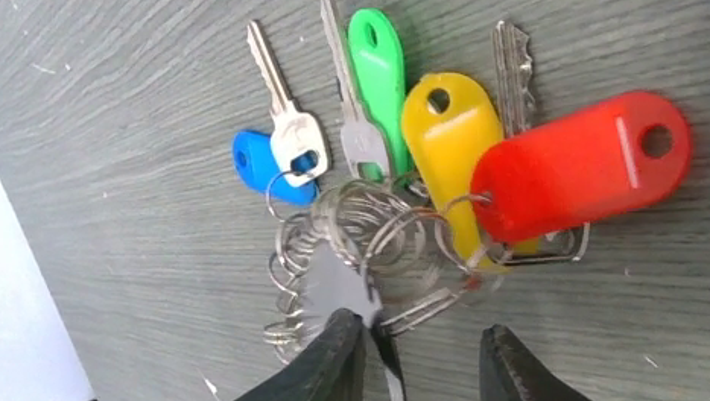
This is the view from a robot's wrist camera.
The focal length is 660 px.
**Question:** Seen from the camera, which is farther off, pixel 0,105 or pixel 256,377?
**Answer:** Probably pixel 0,105.

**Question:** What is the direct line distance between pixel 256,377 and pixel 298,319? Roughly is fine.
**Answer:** About 14 cm.

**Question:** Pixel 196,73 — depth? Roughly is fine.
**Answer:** I'd estimate 26 cm.

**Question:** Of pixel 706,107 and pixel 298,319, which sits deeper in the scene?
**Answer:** Pixel 298,319 is the more distant one.

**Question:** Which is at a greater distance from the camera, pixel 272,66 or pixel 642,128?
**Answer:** Farther: pixel 272,66

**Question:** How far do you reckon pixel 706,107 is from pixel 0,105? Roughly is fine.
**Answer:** Somewhere around 52 cm.

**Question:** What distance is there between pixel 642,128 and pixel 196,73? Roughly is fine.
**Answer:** roughly 19 cm

